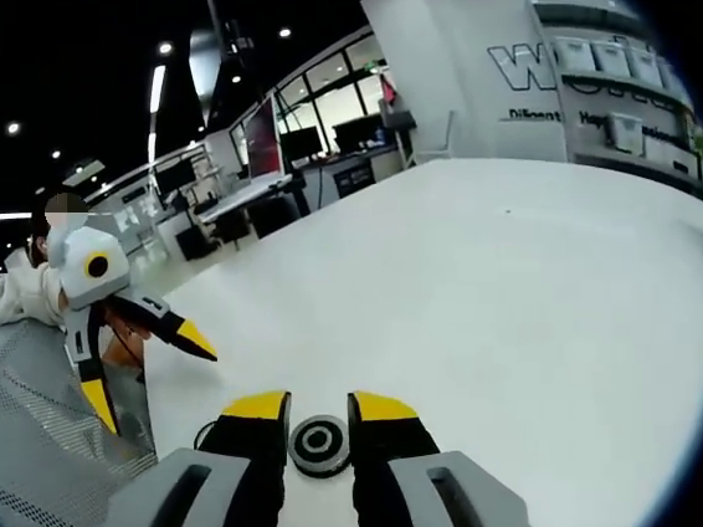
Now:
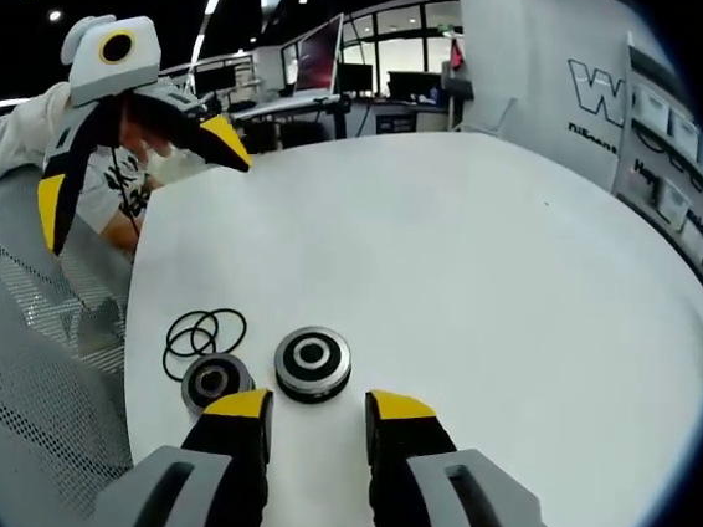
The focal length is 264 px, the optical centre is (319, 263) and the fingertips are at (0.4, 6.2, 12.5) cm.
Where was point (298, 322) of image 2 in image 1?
[304, 408]
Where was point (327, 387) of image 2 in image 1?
[333, 466]
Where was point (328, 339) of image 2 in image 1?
[330, 425]
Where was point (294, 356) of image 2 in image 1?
[303, 444]
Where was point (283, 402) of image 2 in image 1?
[297, 475]
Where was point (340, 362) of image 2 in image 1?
[342, 443]
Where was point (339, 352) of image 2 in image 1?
[341, 435]
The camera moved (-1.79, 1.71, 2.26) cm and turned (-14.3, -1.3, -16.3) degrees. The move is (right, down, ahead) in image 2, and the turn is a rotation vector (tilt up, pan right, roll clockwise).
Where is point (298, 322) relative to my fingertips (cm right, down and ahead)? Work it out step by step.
Match in image 1: (304, 408)
Lens distortion: too large to triangulate
Depth ≈ 17.8 cm
Right of the camera = (x − centre x) × depth ÷ focal length = (298 − 319) × 17.8 ÷ 264 = -1.4 cm
Down from the camera = (y − centre y) × depth ÷ focal length = (322 − 263) × 17.8 ÷ 264 = 4.0 cm
From the fingertips = (right, down, depth) − fingertips = (-1.4, 4.0, 17.8) − (0.4, 6.2, 12.5) = (-1.8, -2.2, 5.3) cm
Would closing now pinch that exact spot? no
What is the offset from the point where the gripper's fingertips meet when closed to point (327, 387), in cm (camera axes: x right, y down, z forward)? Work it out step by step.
Match in image 1: (333, 466)
Lens distortion: too large to triangulate
Depth ≈ 12.2 cm
Right of the camera ≈ 0.4 cm
Down from the camera ≈ 6.2 cm
From the fingertips = (right, down, depth) − fingertips = (0.4, 6.2, 12.2) − (0.4, 6.2, 12.5) = (0.0, 0.0, -0.3) cm
Would closing now pinch that exact spot? yes
